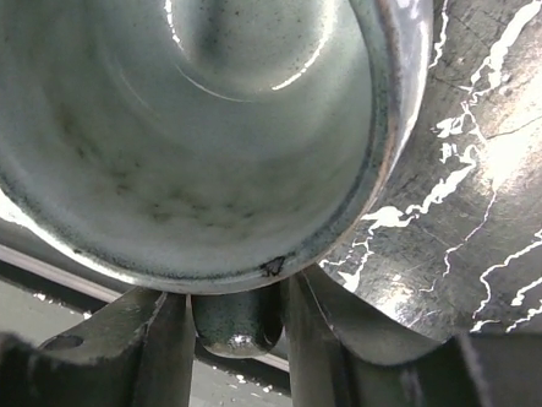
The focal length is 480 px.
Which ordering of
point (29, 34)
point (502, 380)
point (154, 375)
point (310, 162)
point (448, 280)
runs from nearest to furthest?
point (502, 380), point (154, 375), point (29, 34), point (310, 162), point (448, 280)

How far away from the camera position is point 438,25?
0.468ft

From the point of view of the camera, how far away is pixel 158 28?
13.4cm

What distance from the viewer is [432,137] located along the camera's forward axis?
0.535 ft

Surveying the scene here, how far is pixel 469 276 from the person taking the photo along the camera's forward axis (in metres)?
0.192

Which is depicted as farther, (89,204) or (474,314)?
(474,314)

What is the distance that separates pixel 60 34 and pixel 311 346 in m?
0.086

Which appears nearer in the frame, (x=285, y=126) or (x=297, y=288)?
(x=297, y=288)

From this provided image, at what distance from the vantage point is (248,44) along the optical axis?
142 mm

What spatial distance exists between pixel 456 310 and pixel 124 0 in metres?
0.171

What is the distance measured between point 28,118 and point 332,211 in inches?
2.61

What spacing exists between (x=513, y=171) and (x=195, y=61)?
11.1 centimetres

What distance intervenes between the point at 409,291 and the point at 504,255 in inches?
1.53

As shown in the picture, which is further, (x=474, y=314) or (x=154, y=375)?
(x=474, y=314)

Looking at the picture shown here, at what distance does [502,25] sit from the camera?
0.140m

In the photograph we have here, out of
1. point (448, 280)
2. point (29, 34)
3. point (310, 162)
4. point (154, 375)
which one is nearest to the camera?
point (154, 375)

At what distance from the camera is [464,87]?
0.152m

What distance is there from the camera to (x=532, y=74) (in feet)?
0.481

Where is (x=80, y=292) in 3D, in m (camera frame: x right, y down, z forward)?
(-0.101, 0.047, 0.250)

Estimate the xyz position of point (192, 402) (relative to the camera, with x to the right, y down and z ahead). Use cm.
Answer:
(-4.4, 11.1, 26.8)

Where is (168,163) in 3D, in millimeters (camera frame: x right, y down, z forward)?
(-27, -10, 123)

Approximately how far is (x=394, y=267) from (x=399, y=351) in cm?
13.1

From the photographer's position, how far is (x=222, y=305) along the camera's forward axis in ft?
0.401
